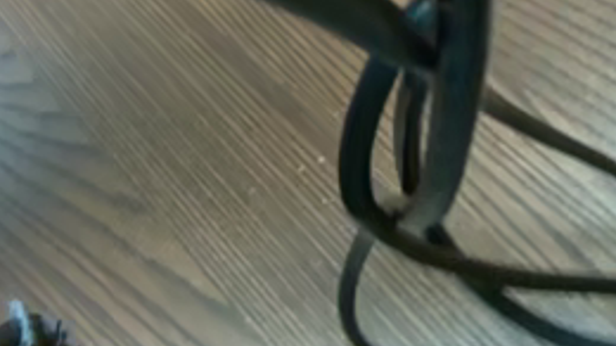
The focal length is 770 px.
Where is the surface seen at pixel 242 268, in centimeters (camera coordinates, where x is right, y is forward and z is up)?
(-2.9, 37.5, -4.4)

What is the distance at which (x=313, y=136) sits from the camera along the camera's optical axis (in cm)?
37.1

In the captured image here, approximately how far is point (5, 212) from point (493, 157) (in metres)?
0.273

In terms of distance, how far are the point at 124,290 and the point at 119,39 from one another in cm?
13.6

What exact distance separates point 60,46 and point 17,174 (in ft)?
0.245

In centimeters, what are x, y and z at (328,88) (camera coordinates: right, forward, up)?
(1.1, 37.2, 4.1)

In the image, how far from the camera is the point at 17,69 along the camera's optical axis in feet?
1.534

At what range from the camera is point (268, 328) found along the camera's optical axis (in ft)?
1.194

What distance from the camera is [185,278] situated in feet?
1.275

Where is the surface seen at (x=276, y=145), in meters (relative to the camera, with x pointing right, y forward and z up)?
(-0.014, 0.379, 0.014)

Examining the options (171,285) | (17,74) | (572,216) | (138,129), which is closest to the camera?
(572,216)

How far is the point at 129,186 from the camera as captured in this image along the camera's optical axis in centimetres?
41.4

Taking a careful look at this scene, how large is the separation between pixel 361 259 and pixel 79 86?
0.647 ft

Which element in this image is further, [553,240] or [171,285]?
[171,285]

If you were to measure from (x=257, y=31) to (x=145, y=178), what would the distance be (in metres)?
0.094

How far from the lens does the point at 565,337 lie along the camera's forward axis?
0.996 feet

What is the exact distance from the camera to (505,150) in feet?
1.071

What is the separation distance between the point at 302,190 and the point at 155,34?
12.9 centimetres

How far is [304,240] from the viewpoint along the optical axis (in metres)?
0.363

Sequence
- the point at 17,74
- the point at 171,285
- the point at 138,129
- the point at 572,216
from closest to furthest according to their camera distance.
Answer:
the point at 572,216 → the point at 171,285 → the point at 138,129 → the point at 17,74

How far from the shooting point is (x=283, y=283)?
0.364m

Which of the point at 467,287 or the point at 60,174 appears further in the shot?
the point at 60,174

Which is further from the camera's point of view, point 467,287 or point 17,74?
point 17,74
